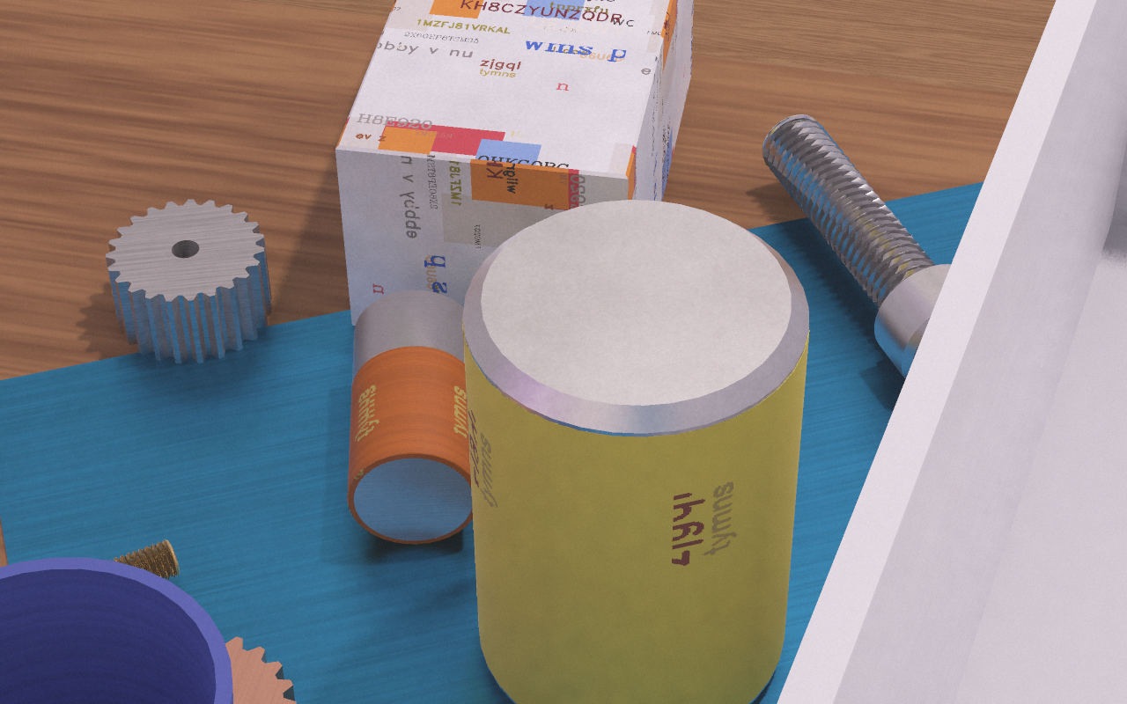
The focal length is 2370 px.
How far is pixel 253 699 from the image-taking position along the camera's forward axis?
545 mm

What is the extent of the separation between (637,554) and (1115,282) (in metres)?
0.224

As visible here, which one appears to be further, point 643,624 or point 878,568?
point 643,624

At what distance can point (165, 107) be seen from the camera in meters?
0.738

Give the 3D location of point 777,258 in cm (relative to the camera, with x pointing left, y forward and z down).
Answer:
(-4.7, 51.4, -2.0)

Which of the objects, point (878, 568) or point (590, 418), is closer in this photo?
point (878, 568)

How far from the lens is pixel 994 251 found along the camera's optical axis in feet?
1.380

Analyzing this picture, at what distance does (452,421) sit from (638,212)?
9.4 cm

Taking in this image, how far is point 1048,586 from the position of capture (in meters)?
0.584

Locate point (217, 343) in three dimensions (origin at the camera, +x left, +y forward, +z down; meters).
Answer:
(0.095, 0.648, -0.002)

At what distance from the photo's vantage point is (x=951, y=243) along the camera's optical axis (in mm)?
685

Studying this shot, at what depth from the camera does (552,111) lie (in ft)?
2.061

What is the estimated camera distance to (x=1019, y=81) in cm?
195.9

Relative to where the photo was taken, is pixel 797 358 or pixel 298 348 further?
pixel 298 348

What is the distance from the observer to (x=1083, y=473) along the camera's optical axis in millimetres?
612

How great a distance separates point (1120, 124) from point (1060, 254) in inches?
3.85

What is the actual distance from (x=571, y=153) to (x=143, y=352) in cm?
13.4

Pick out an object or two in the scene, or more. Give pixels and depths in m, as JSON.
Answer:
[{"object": "box", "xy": [502, 129], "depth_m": 0.623}, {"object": "bolt", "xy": [858, 232], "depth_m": 0.654}]
